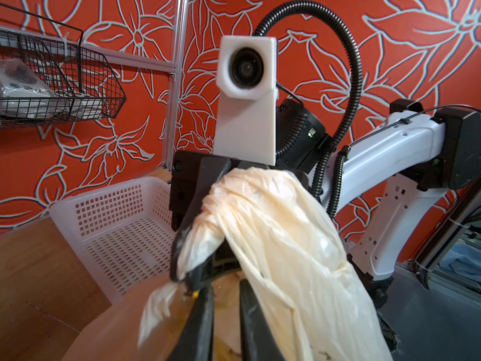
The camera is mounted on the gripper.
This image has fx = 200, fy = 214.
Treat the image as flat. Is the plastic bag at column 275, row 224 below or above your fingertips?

above

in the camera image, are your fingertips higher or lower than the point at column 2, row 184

lower

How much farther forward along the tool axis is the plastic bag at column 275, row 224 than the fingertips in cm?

0.6

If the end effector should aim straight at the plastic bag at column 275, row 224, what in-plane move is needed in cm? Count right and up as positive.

2.1, 3.1

